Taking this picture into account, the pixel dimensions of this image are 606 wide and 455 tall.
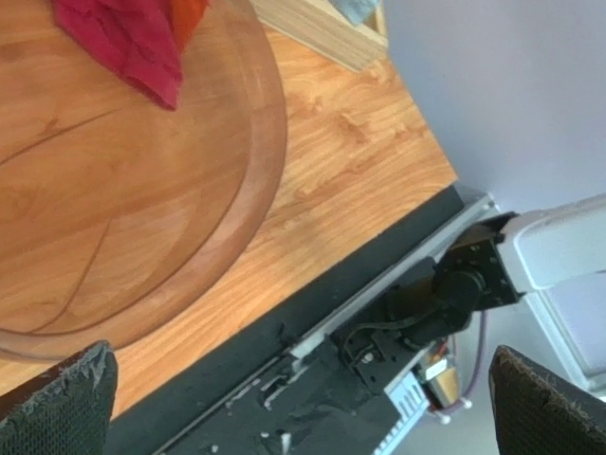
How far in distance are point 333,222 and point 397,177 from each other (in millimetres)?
146

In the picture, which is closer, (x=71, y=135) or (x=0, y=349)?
(x=0, y=349)

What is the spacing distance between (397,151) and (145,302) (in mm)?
494

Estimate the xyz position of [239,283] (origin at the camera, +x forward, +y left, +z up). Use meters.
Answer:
(0.573, 0.053, -0.047)

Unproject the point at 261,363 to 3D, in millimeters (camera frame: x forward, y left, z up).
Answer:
(567, 34, -114)

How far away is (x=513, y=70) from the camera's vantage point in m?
0.851

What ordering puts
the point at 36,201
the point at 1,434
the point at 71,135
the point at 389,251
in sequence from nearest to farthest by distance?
the point at 1,434
the point at 36,201
the point at 71,135
the point at 389,251

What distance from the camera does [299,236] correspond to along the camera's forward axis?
0.648 meters

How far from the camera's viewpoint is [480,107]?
35.13 inches

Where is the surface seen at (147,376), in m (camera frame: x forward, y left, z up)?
(0.482, 0.110, -0.106)

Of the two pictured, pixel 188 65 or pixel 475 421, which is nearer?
pixel 188 65

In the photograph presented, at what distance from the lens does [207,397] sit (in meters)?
0.516

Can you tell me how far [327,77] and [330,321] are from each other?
299 mm

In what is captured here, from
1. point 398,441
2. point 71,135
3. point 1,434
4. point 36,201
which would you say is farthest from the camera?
point 398,441

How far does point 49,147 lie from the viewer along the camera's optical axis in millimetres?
500

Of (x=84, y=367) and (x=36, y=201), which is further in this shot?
(x=36, y=201)

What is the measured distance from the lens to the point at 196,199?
1.892ft

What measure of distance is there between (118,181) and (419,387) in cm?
35.2

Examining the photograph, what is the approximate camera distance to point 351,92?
2.641 feet

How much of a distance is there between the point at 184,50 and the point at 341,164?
0.724 feet

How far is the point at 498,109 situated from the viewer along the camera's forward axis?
0.879m

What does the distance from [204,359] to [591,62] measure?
0.566 m

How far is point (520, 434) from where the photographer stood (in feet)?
0.407
